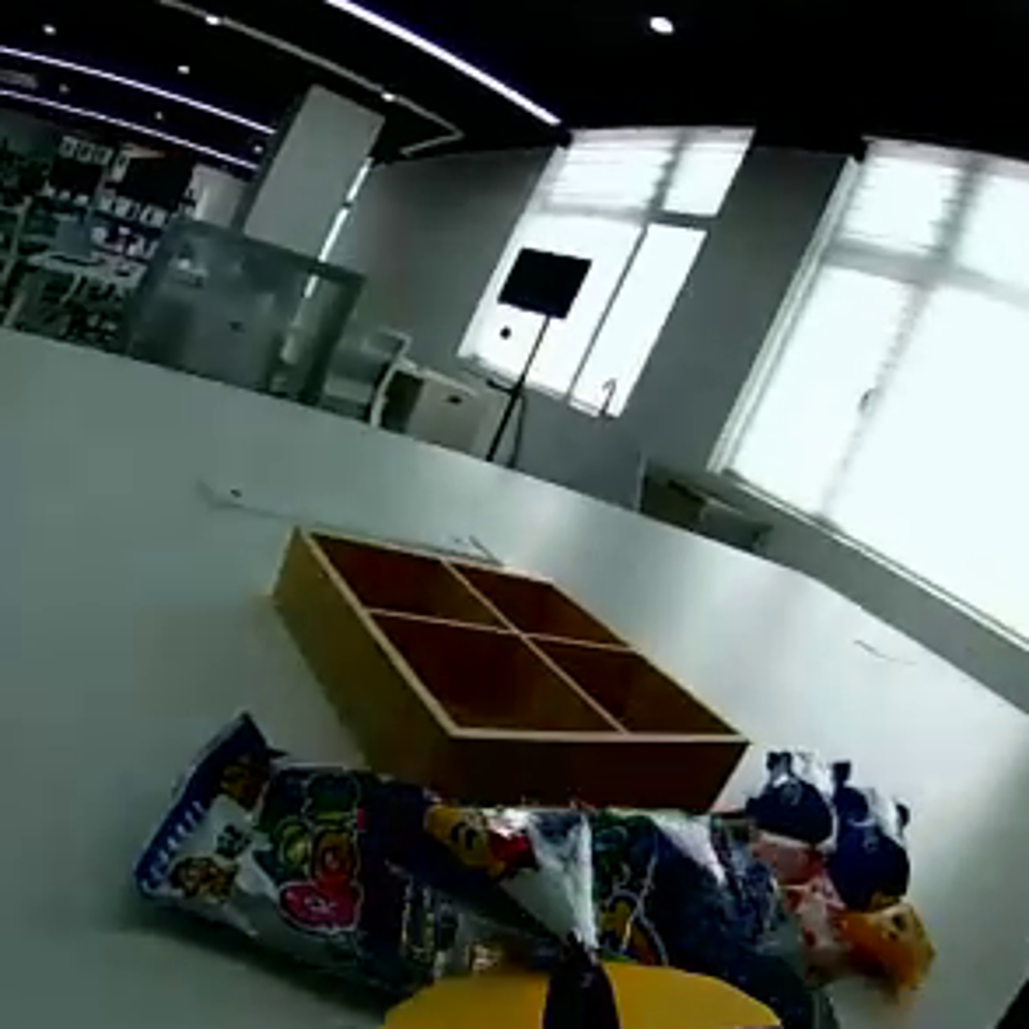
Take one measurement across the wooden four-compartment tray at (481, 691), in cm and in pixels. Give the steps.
Actual size ~ 24.3 cm
Edges: (298, 643), (746, 743)
Size in the image = sqrt((746 - 298)**2 + (743 - 643)**2) = 459 px
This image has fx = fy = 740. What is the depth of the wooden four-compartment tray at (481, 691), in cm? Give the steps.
Distance from the camera = focal length * actual size / size in the image = 740 * 24.3 / 459 = 39.2 cm
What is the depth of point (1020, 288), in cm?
213.7
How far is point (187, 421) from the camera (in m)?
0.69
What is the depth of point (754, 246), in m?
3.00
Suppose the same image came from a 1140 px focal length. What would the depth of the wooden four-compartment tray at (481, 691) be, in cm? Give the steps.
Distance from the camera = focal length * actual size / size in the image = 1140 * 24.3 / 459 = 60.4 cm
